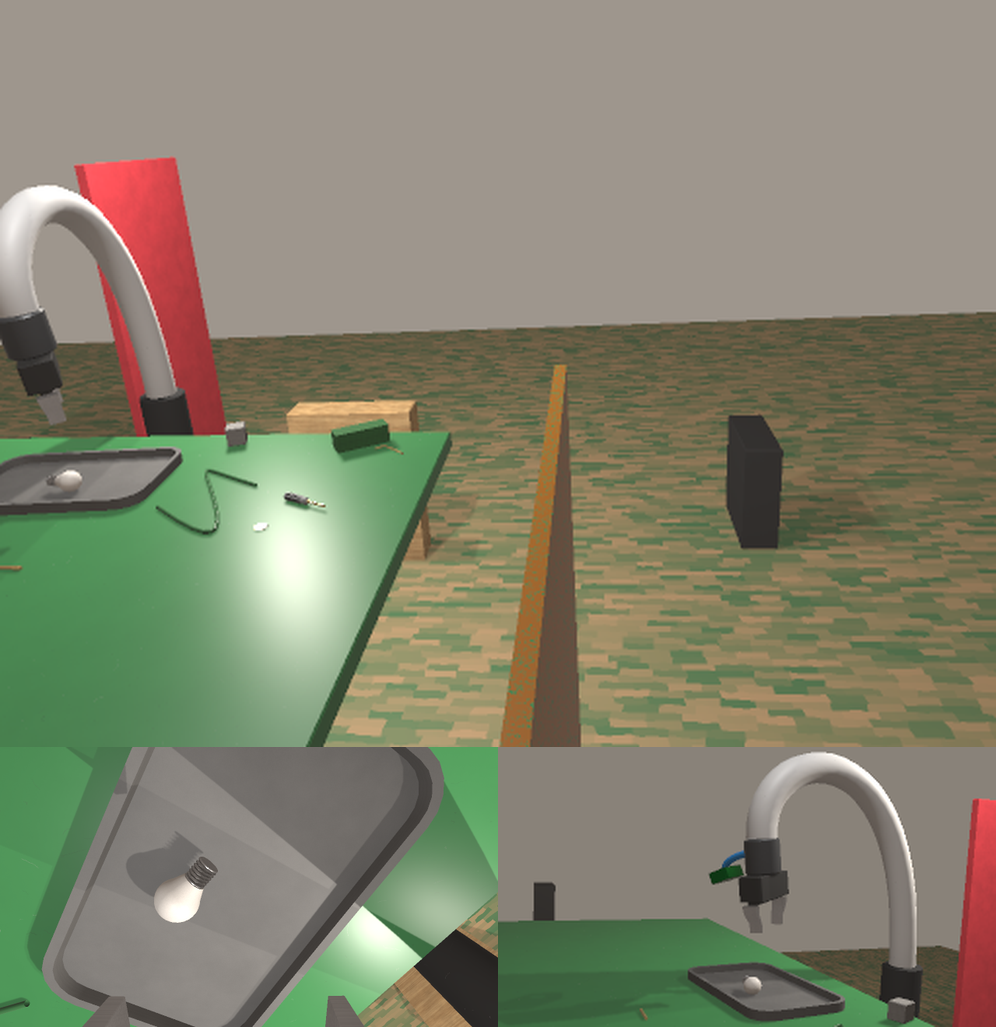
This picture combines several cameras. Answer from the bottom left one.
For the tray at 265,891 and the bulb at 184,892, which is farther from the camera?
The tray
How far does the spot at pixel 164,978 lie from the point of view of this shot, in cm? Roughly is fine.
25 cm
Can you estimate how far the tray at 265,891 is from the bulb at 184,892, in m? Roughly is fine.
0.07 m
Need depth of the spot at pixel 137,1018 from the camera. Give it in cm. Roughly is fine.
24 cm
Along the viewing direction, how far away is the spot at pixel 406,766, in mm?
190 mm
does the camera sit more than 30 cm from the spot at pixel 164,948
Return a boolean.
False
